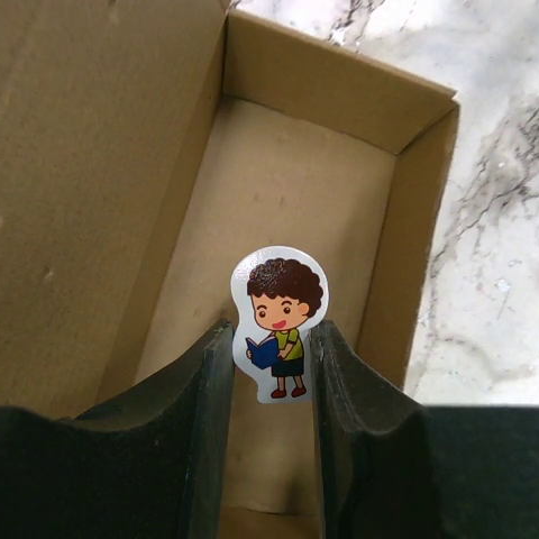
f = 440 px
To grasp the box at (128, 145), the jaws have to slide left.
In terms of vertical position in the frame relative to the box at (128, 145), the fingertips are further down.
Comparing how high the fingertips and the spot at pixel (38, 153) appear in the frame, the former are lower.
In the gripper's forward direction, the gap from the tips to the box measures 1.7 centimetres.
